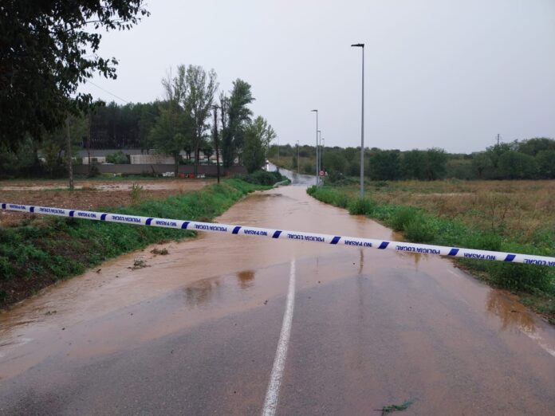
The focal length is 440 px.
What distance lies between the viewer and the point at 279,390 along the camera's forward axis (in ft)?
13.2

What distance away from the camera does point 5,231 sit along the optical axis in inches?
334

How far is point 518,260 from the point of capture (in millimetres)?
5797

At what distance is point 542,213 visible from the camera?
71.8ft

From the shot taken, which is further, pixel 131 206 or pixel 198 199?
pixel 198 199

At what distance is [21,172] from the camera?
61250mm

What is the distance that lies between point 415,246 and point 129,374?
4.11 m

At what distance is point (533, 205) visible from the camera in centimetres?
2539

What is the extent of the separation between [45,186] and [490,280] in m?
40.3

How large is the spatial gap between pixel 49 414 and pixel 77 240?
7184mm

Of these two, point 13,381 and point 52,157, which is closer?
point 13,381

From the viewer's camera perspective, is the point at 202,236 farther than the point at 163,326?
Yes

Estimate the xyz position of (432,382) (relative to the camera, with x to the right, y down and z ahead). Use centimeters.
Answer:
(146, 165, 418)

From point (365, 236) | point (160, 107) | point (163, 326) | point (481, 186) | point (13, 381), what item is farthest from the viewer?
point (160, 107)

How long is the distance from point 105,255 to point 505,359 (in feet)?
28.6

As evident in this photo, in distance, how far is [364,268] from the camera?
955cm

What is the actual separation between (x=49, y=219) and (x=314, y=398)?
900 centimetres

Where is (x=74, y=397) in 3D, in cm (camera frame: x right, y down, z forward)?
(-181, 169, 396)

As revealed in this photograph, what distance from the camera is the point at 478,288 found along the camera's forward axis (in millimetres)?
7906

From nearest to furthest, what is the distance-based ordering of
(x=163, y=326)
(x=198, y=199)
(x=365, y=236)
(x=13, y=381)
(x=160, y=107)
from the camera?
(x=13, y=381) → (x=163, y=326) → (x=365, y=236) → (x=198, y=199) → (x=160, y=107)

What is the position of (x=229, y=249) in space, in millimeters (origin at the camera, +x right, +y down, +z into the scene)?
(-1311, 1138, 12047)

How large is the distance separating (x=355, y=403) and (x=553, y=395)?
182 centimetres

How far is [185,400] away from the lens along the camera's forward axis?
3859 millimetres
